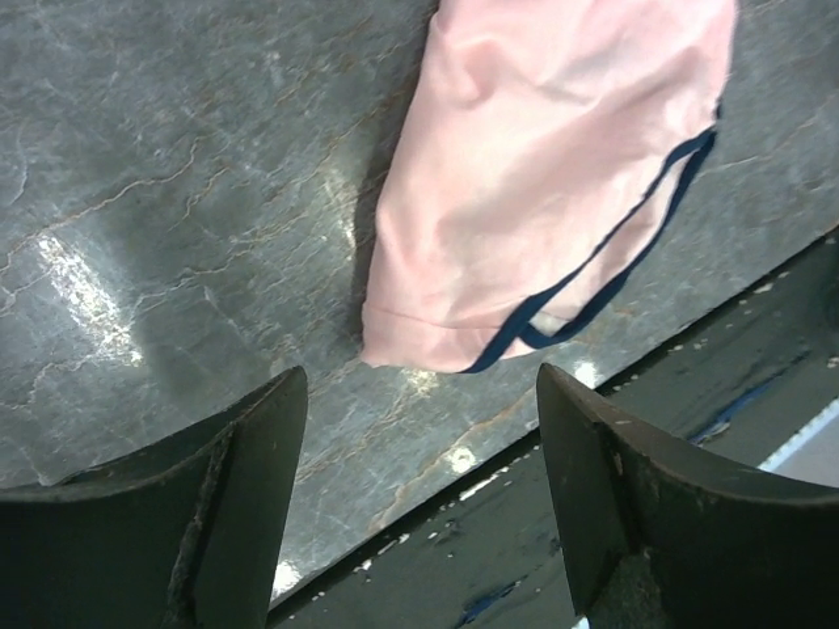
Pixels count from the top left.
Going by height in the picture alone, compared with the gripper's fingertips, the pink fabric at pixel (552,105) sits higher.
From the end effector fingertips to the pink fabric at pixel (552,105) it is 12 cm.
